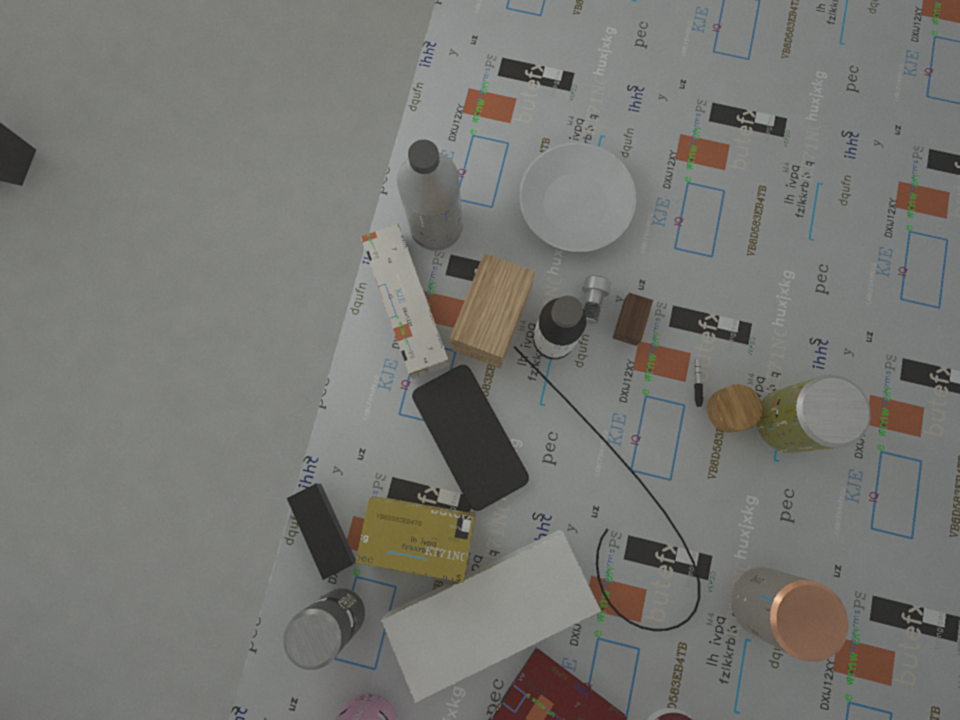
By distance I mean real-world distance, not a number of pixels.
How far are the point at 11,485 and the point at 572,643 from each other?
1467mm

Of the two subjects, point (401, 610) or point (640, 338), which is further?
point (640, 338)

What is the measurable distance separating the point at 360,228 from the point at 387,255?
0.957 metres

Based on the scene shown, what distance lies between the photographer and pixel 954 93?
2.797ft

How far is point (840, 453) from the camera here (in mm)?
768

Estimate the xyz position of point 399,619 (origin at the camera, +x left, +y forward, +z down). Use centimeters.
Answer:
(8.4, 69.4, 27.0)

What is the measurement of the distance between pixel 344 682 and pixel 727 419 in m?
0.509

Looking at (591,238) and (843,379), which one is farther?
(591,238)

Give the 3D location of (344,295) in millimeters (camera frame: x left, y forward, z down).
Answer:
(335, 1654, -160)

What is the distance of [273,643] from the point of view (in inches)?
28.84

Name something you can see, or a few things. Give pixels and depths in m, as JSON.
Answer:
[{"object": "box", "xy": [489, 615], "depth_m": 0.695}]

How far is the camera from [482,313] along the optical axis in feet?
2.396

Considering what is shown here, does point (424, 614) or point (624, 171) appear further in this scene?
point (624, 171)

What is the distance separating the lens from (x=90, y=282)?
1.663 metres

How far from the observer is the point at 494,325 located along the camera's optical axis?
28.65 inches

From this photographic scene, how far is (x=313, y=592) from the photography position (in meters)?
0.742

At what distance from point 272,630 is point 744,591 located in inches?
20.14

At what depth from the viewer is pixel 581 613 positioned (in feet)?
2.279
